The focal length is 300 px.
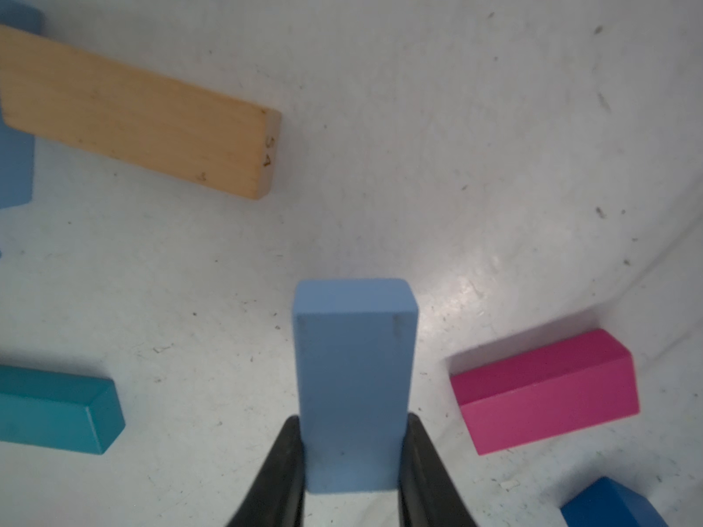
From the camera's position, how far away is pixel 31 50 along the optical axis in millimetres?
76

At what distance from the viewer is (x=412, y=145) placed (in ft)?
0.30

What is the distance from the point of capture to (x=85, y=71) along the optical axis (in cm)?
7.7

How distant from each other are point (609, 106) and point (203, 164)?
119 millimetres

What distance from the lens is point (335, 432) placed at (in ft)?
0.26

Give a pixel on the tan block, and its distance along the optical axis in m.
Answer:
(134, 109), 0.081 m

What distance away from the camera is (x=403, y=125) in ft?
0.30

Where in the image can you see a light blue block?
[355, 365]

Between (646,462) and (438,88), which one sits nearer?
(438,88)

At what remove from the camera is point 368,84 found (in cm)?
8.8

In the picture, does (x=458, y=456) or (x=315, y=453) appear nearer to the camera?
(x=315, y=453)

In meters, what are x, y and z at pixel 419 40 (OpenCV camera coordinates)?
(0.019, -0.059, 0.083)

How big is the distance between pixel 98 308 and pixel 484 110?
16.1 centimetres

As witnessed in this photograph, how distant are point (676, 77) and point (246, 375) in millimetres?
174

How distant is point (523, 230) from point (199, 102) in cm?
10.5

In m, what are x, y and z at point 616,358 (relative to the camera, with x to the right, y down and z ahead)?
(0.091, 0.030, 0.100)

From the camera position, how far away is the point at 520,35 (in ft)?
0.27

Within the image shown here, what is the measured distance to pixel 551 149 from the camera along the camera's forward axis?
90 millimetres

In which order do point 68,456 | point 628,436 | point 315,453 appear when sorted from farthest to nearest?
point 68,456, point 628,436, point 315,453
